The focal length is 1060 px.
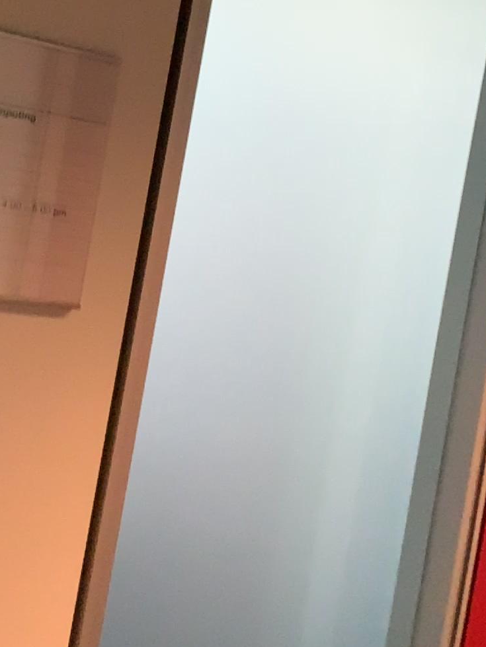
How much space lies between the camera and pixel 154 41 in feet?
2.90

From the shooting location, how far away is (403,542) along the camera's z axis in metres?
1.27

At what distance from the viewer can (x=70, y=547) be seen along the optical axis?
3.09 feet

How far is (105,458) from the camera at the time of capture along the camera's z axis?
0.92 meters

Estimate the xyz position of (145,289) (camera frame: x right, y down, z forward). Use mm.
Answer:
(-86, -30, 931)

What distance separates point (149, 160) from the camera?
0.91 meters

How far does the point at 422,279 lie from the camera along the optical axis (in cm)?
122

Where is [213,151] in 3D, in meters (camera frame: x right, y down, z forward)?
(-0.07, -0.40, 2.45)

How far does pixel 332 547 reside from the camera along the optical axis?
4.01ft

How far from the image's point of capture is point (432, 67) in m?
1.21

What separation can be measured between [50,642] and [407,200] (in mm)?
606

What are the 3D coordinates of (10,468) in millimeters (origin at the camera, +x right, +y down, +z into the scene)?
(-191, 118, 888)

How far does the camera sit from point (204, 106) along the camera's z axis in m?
2.40
